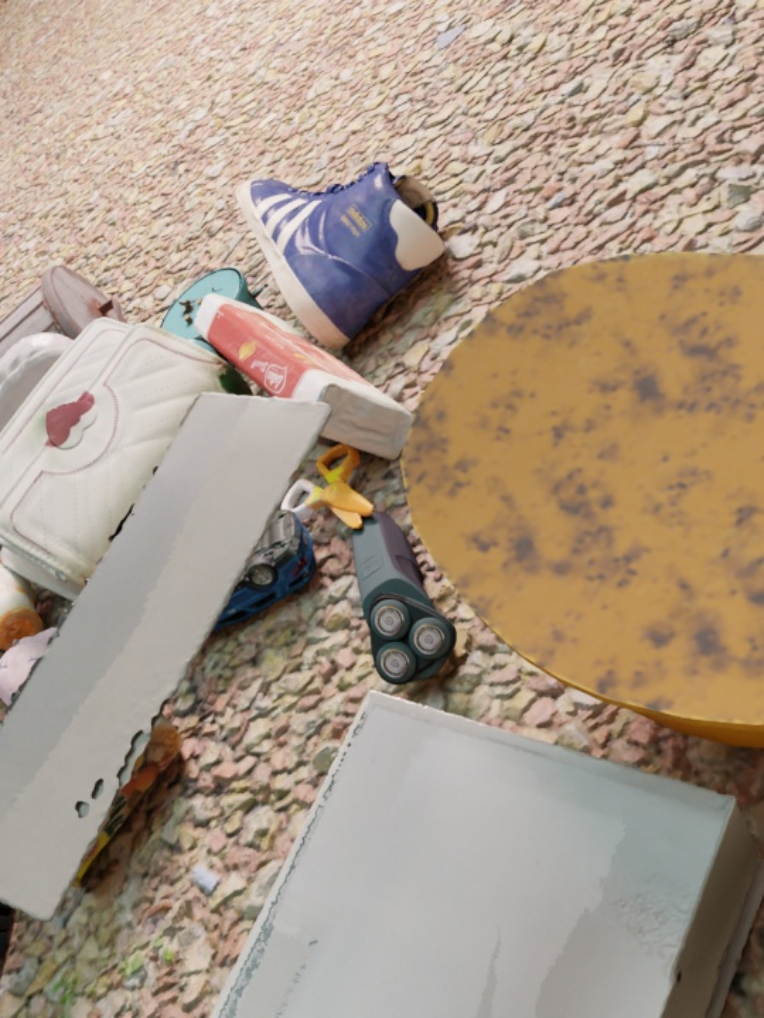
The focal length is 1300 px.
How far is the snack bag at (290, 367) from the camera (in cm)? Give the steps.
Edge pixels: (200, 300), (403, 449)
Physical size ≈ 17.5 cm
Apparent size = √((403 − 200)² + (449 − 300)²) = 252 px
Distance from the camera = focal length × physical size ÷ apparent size = 1300 × 17.5 ÷ 252 = 90.3 cm
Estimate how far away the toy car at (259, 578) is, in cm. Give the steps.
Edge pixels: (281, 510), (216, 631)
Physical size ≈ 8.8 cm
Apparent size = √((281 − 216)² + (631 − 510)²) = 137 px
Distance from the camera = focal length × physical size ÷ apparent size = 1300 × 8.8 ÷ 137 = 83.5 cm
